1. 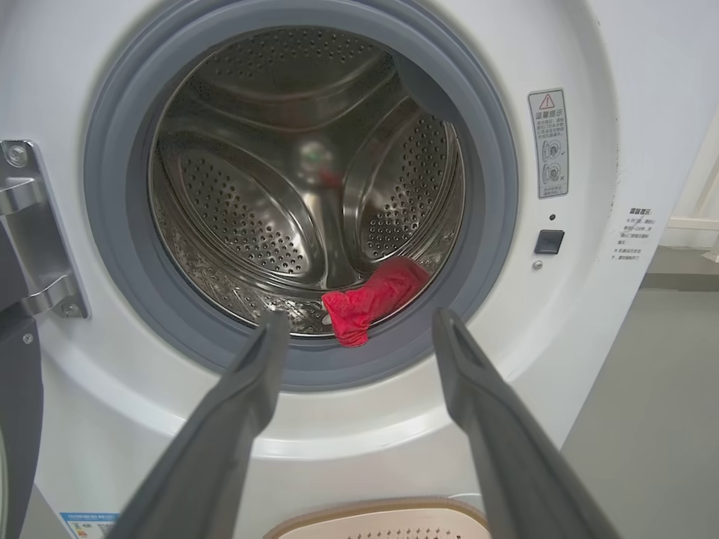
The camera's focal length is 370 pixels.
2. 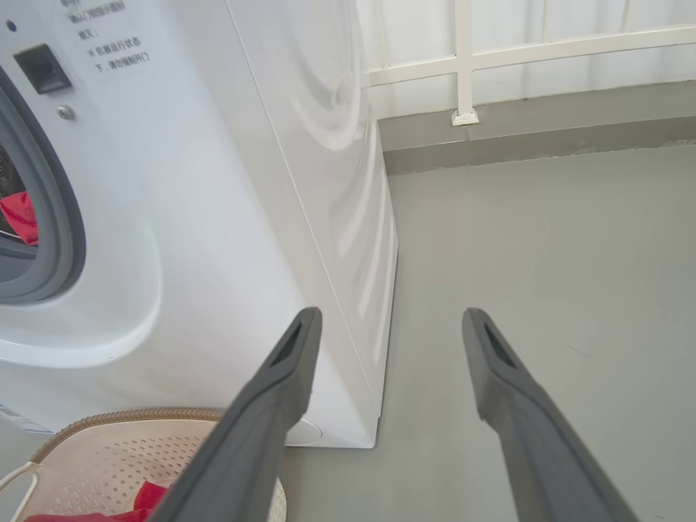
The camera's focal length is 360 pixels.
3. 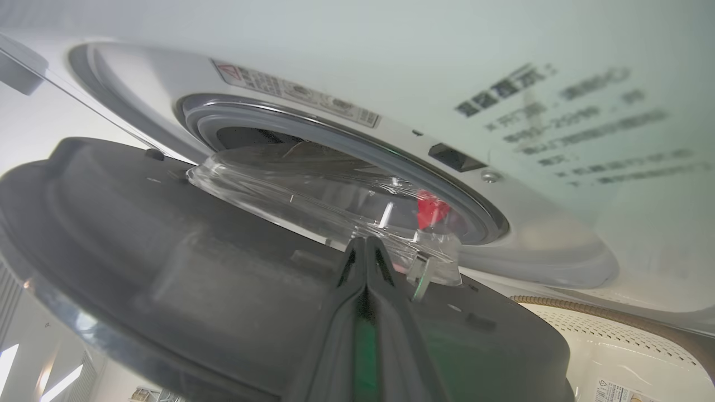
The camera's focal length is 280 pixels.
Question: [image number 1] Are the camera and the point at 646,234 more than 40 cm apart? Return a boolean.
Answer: False

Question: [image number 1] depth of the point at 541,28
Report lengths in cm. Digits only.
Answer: 22.9

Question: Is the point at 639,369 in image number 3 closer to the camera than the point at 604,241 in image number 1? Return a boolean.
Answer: False

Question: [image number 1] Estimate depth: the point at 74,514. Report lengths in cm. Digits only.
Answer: 38.8

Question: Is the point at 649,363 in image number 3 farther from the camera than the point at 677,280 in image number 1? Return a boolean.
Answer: False

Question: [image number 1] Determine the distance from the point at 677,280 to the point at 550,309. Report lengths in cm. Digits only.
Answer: 128.5

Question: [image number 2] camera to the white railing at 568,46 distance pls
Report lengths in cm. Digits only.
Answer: 75.2

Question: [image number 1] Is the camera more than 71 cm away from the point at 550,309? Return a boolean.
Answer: False

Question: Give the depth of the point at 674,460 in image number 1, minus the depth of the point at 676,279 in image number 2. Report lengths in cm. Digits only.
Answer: 14.4

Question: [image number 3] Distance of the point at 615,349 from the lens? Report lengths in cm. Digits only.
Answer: 37.6

